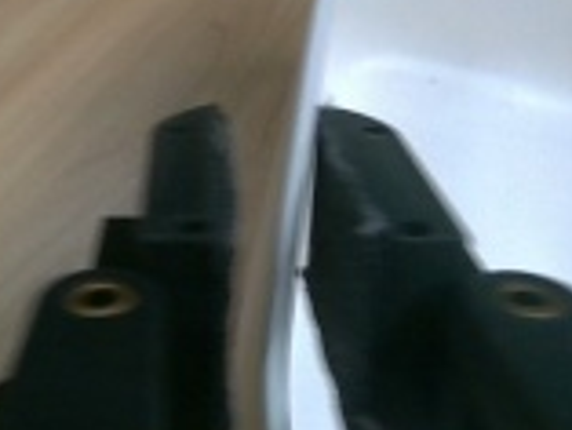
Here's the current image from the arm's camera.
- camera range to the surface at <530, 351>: 6.9 centimetres
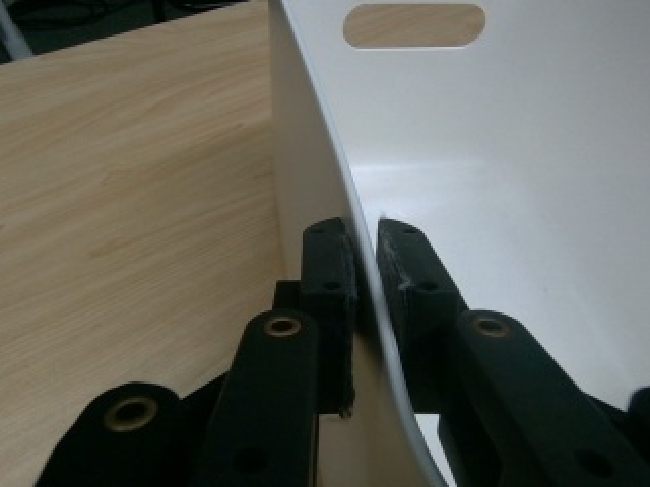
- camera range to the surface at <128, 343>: 22.4 centimetres
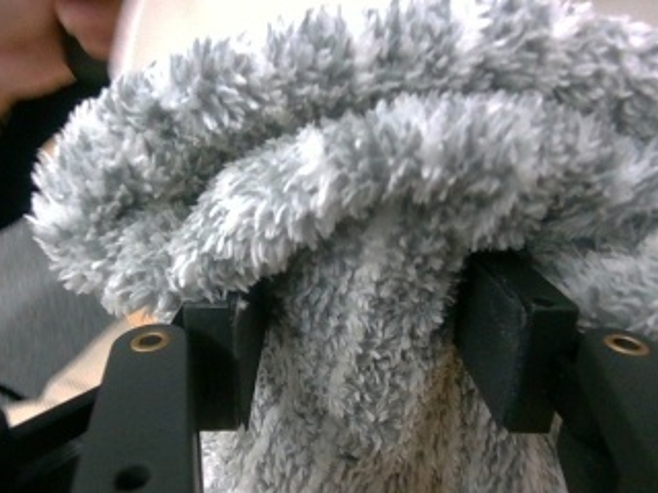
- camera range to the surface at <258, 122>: 7.4 centimetres
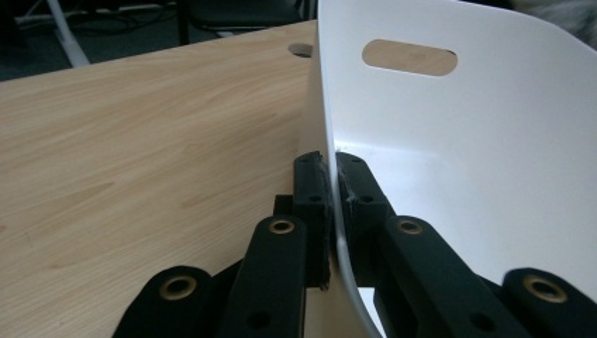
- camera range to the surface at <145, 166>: 26.9 centimetres
